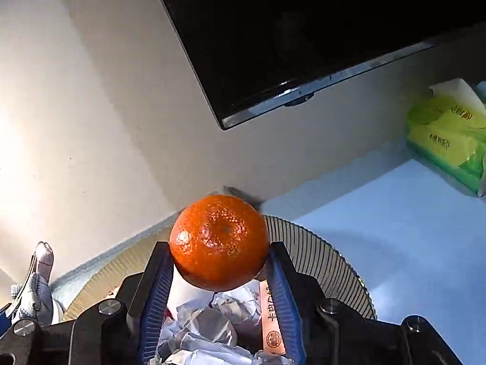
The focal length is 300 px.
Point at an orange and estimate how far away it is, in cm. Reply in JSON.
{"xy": [219, 238], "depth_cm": 10.9}
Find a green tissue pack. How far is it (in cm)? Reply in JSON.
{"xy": [456, 132], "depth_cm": 23.9}
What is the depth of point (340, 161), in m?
0.36
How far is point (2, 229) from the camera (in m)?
0.33
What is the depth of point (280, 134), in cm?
33.1
